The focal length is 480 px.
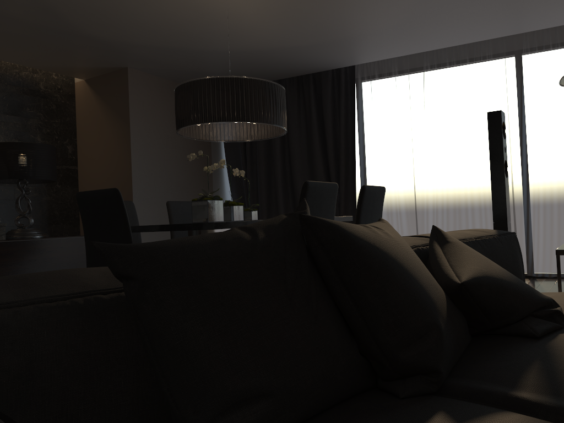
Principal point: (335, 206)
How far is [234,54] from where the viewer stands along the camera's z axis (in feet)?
16.6

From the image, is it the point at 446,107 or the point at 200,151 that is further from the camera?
the point at 446,107

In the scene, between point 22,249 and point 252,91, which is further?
point 22,249

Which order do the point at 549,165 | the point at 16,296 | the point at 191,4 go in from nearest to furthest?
the point at 16,296 < the point at 191,4 < the point at 549,165

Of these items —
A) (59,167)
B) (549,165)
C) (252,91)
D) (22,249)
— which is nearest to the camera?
(252,91)

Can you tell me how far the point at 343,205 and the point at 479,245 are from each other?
4.15 meters

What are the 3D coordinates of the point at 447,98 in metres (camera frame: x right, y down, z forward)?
(1.29, -1.25, 5.58)

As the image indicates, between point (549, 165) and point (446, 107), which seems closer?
point (549, 165)

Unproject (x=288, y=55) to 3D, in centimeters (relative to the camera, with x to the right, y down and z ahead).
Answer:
(-49, -161, 517)

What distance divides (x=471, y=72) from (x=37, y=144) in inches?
183

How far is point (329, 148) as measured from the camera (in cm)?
600

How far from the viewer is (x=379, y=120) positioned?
19.5 feet

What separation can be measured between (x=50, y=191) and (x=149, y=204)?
1.12 meters

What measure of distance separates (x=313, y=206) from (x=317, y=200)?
5cm

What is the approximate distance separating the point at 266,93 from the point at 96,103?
3.22m

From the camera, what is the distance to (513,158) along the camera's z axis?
17.4 ft

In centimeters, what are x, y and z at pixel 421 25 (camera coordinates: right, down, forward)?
(80, -168, 451)

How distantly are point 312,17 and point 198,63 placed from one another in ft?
5.52

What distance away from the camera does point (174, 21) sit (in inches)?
164

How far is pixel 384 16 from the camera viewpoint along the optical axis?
4269mm

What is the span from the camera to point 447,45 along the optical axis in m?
5.08

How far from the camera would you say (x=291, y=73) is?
5805mm

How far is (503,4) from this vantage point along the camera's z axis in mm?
4119
